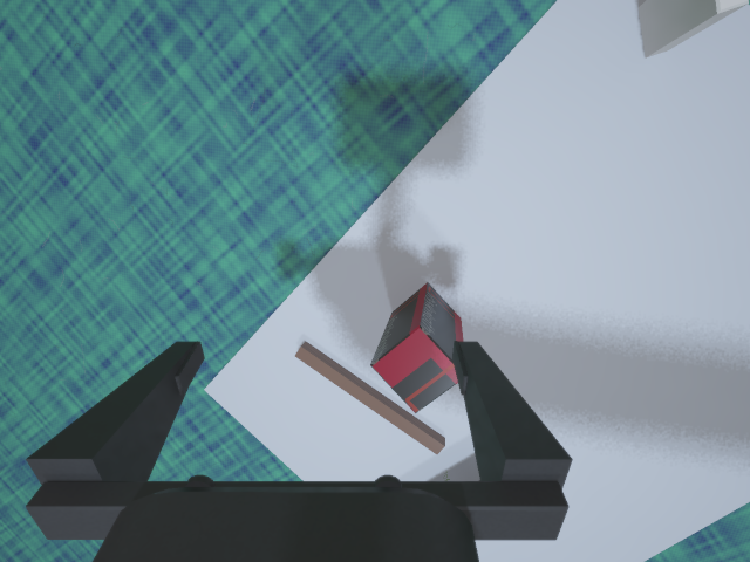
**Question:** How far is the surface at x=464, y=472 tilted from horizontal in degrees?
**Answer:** 90

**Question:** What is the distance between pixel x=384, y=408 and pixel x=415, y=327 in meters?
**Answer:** 0.11

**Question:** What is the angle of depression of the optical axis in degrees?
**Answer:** 73

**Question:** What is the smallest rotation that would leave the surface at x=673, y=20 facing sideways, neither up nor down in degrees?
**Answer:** 0

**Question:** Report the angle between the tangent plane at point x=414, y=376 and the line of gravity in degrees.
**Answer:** 90

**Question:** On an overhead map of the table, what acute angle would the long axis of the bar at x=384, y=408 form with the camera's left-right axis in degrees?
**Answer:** 33

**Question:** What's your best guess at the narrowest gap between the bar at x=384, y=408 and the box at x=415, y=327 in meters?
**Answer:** 0.05

